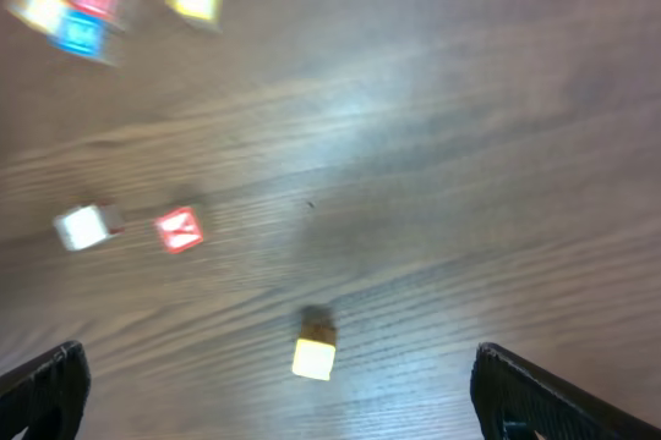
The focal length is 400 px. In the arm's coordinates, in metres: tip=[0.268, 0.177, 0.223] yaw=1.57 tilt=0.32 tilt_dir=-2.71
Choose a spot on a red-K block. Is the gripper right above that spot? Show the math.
Red-K block: pixel (179, 227)
Where the gripper would land: (319, 222)
Offset right in the picture ≈ -0.109 m
Offset up in the picture ≈ -0.003 m
Picture right, in the arm's axes = (cos(yaw), sin(yaw)) = (cos(1.57), sin(1.57)) = (0.001, 1.000)
Picture up, in the arm's axes = (-sin(yaw), cos(yaw)) = (-1.000, 0.001)
Move = offset right × picture right + offset up × picture up = -0.109 × (0.001, 1.000) + (-0.003) × (-1.000, 0.001) = (0.003, -0.109) m
New position = tip + move = (0.268, 0.177) + (0.003, -0.109) = (0.271, 0.068) m
Distance to move = √(0.003² + (-0.109)²) = 0.109 m
Lined up (within 0.02 m)? 0.109 ≥ 0.02, so no
